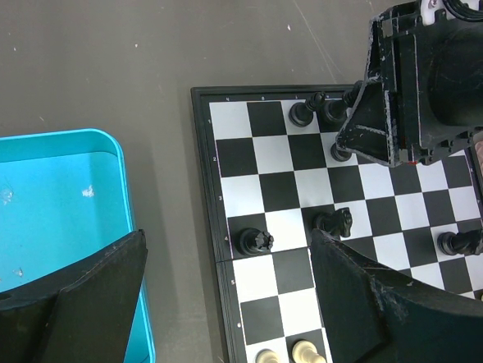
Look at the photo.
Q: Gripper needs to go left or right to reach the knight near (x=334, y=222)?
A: right
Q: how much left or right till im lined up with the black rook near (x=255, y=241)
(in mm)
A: right by 24 millimetres
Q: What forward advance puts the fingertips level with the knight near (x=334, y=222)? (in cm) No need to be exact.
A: 8 centimetres
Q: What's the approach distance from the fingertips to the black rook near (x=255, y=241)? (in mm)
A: 61 millimetres
